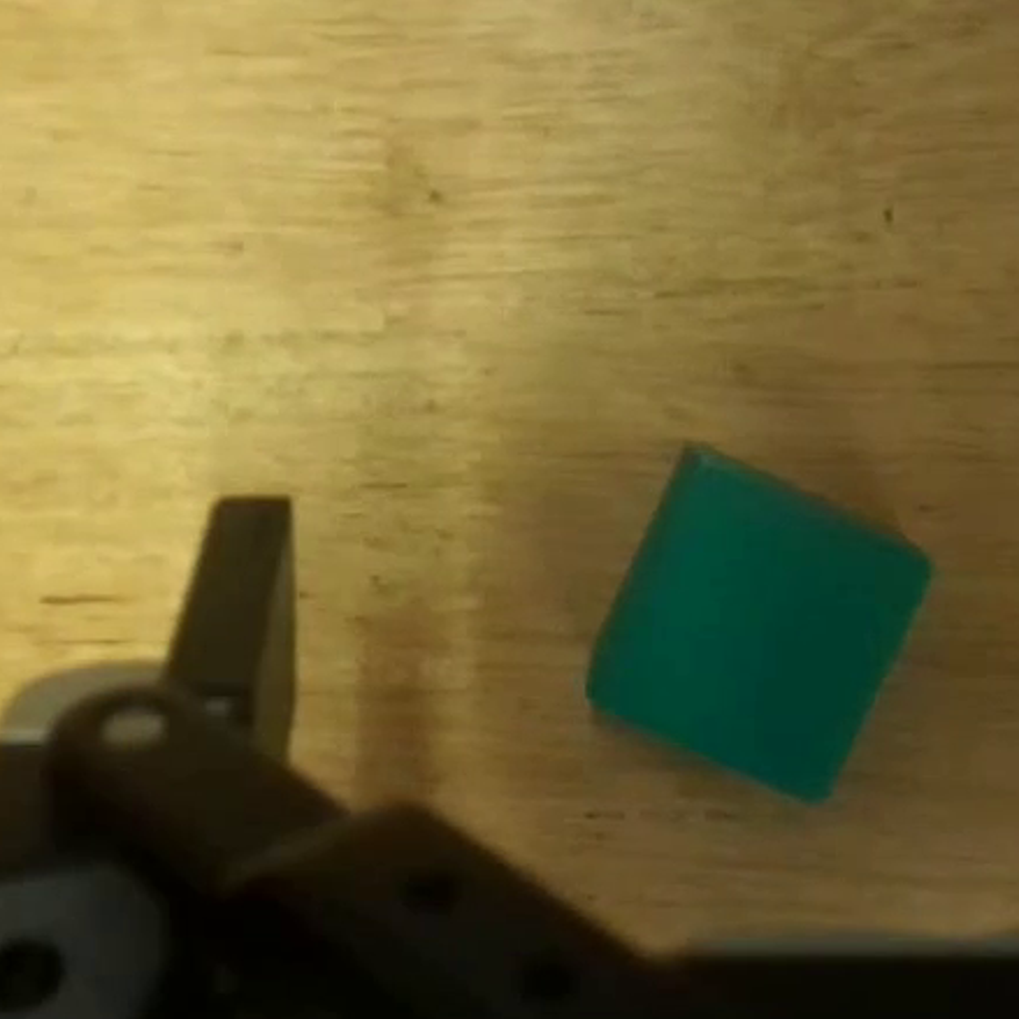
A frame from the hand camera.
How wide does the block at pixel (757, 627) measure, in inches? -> 1.3 in
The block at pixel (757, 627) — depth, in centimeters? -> 20.8 cm
